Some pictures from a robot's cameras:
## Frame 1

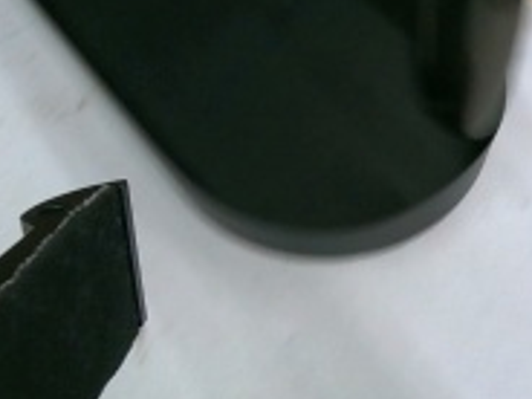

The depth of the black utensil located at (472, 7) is nineteen centimetres.
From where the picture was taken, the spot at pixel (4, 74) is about thirty-two centimetres away.
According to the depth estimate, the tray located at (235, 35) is thirty-one centimetres from the camera.
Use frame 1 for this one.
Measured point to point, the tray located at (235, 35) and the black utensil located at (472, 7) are fourteen centimetres apart.
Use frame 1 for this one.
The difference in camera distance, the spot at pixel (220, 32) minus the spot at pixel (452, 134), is four centimetres.
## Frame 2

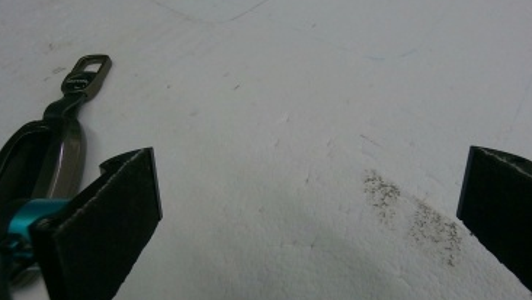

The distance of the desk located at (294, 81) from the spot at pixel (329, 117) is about four centimetres.
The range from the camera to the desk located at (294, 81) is twenty centimetres.
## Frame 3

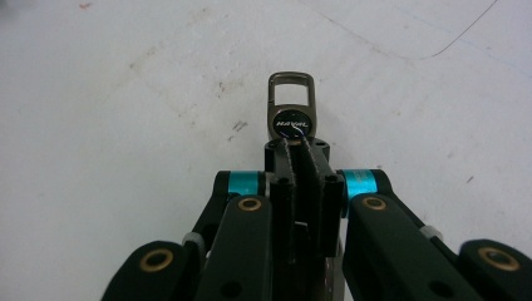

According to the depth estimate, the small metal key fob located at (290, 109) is fourteen centimetres from the camera.
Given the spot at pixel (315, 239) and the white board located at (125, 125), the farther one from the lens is the white board located at (125, 125).
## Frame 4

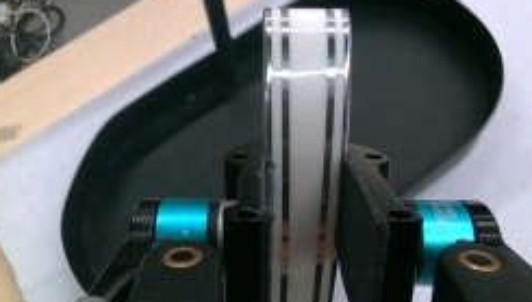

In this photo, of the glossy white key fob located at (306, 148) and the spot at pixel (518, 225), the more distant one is the spot at pixel (518, 225).
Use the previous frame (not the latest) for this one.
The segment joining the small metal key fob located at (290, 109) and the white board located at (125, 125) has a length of eleven centimetres.
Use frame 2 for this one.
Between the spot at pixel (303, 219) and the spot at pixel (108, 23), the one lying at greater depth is the spot at pixel (108, 23).
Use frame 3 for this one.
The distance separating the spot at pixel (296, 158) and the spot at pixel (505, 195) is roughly eleven centimetres.
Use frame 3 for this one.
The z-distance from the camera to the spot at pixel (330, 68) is eighteen centimetres.
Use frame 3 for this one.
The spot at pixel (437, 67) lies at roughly seventeen centimetres from the camera.
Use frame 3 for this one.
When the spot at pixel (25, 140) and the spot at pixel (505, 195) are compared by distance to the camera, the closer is the spot at pixel (505, 195).
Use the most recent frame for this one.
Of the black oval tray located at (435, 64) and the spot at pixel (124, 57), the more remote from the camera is the spot at pixel (124, 57).
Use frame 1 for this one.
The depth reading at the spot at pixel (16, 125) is thirty centimetres.
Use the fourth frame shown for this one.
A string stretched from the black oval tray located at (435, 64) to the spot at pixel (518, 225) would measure twelve centimetres.
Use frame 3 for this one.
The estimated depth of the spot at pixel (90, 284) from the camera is fourteen centimetres.
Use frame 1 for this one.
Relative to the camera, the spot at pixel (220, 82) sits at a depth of thirty centimetres.
